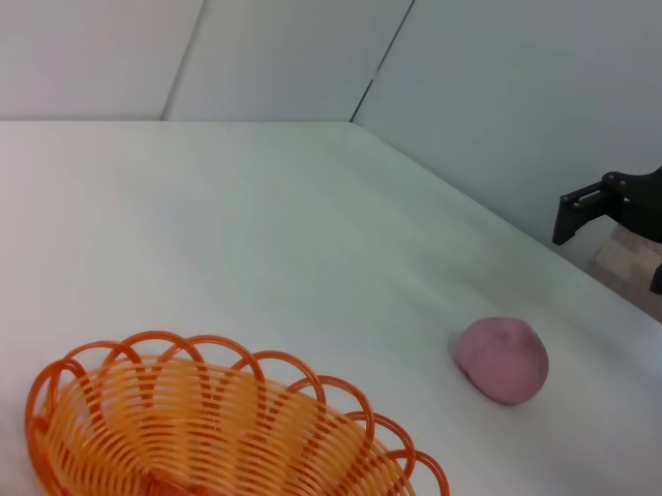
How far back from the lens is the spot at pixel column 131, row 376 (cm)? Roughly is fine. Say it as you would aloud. twenty-seven centimetres
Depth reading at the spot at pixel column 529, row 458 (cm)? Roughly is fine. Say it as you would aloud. thirty-nine centimetres
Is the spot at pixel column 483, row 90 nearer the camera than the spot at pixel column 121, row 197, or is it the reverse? the spot at pixel column 121, row 197
